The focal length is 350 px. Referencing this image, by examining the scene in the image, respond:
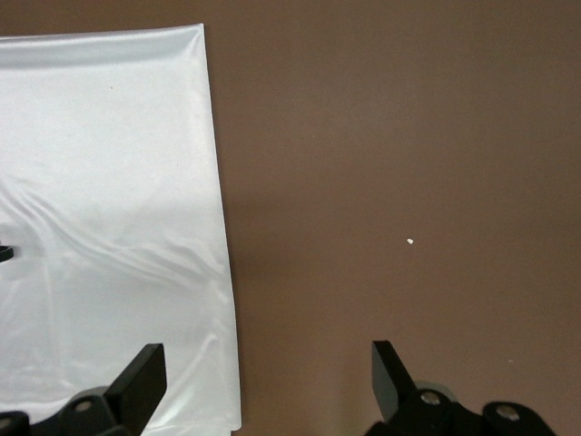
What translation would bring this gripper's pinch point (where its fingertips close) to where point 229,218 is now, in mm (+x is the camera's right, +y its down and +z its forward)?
(-92, -61, 406)

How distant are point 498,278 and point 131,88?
673 mm

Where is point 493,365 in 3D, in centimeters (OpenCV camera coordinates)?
(36.2, 26.3, 62.7)

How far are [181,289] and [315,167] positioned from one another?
0.984 ft

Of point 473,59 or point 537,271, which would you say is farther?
point 537,271

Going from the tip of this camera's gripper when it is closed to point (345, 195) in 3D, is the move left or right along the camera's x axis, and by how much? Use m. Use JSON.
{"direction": "right", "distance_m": 0.096}

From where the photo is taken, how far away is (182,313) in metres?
0.594

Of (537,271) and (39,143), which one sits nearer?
(39,143)

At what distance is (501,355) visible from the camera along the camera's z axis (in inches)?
24.57

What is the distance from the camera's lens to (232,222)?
0.571 m

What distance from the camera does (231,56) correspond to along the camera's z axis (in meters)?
0.526

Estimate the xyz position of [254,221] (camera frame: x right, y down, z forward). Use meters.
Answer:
(-0.062, 0.003, 0.571)

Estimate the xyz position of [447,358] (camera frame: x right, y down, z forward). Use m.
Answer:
(0.276, 0.248, 0.623)

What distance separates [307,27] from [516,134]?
1.214 ft

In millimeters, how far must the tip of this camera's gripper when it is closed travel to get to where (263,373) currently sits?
506

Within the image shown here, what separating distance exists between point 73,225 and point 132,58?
0.278 m

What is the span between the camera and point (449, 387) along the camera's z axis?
0.633 meters

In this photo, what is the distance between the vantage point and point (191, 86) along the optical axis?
1.737 ft

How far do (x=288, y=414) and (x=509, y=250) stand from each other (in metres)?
0.485

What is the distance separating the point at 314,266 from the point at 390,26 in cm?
38.9

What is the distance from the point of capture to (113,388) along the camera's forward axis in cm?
11.3

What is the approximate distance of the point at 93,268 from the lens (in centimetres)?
57.7

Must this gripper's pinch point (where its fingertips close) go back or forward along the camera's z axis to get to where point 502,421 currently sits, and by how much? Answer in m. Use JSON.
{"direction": "back", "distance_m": 0.072}

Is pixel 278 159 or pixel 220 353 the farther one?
pixel 220 353

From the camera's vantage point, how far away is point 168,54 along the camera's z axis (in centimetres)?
52.0

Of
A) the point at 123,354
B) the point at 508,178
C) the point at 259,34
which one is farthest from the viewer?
the point at 123,354

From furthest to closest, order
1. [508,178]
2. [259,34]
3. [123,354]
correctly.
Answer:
1. [123,354]
2. [508,178]
3. [259,34]
